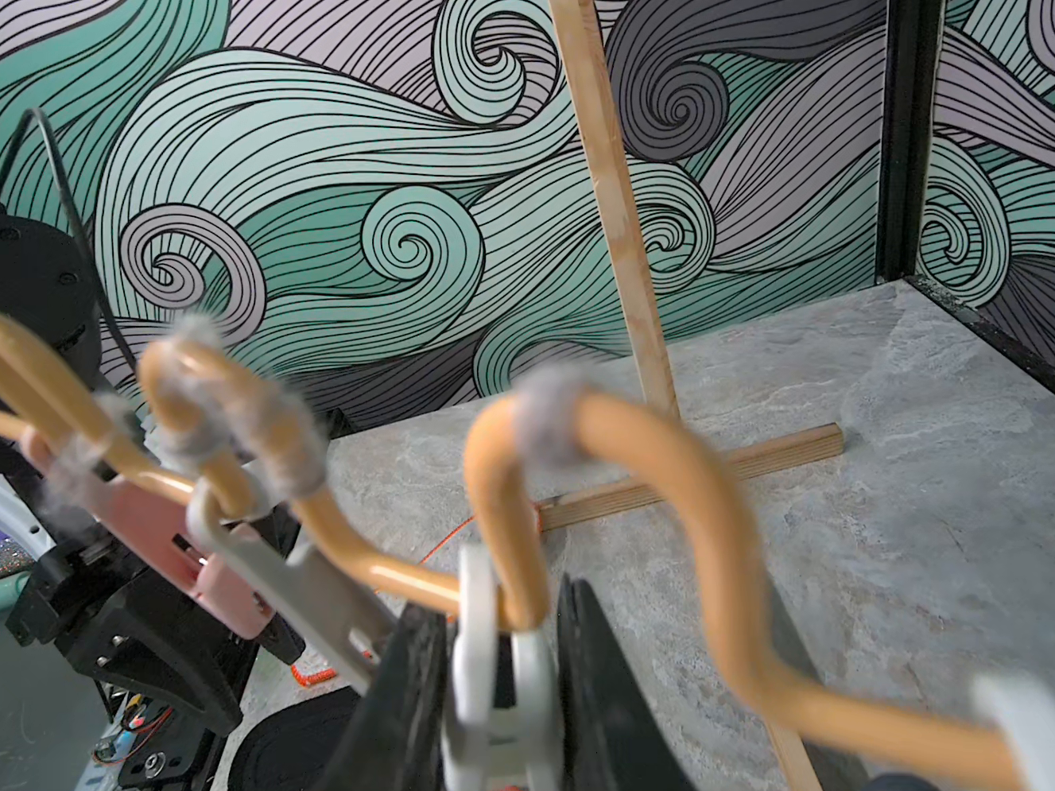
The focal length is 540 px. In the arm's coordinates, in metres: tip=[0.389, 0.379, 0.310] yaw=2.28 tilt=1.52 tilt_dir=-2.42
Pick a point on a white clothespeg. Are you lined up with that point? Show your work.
White clothespeg: at (536, 681)
Where the gripper would land if it went straight down: (495, 650)
Error right in the picture ≈ 0.010 m
Error up in the picture ≈ -0.014 m
Picture right, in the arm's axes = (cos(yaw), sin(yaw)) = (cos(2.28), sin(2.28)) = (-0.651, 0.759)
Picture up, in the arm's axes = (-sin(yaw), cos(yaw)) = (-0.759, -0.651)
Move = error right * picture right + error up * picture up = 0.010 * (-0.651, 0.759) + (-0.014) * (-0.759, -0.651) = (0.004, 0.017) m
Target = tip + move = (0.389, 0.379) + (0.004, 0.017) = (0.393, 0.396) m
Distance to move = sqrt(0.004^2 + 0.017^2) = 0.017 m
Lined up (within 0.02 m)? 0.017 < 0.02, so yes
